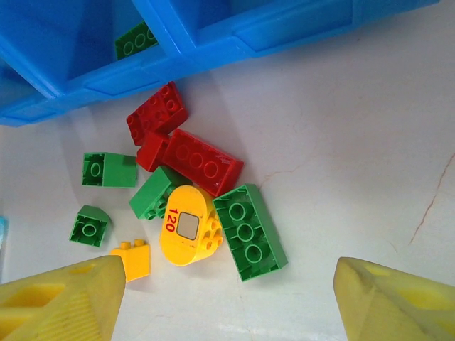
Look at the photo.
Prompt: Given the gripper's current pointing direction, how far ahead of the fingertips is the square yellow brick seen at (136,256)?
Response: 0.125 m.

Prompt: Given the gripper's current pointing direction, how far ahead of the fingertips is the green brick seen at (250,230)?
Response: 0.099 m.

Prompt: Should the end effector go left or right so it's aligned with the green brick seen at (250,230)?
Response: Right.

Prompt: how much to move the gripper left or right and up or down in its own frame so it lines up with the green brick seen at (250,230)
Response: 0.016 m to the right; 0.063 m down.

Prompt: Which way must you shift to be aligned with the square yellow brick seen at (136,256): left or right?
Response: Left.

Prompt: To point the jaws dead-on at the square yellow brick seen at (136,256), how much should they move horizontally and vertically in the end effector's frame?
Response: 0.085 m to the left; 0.114 m down.

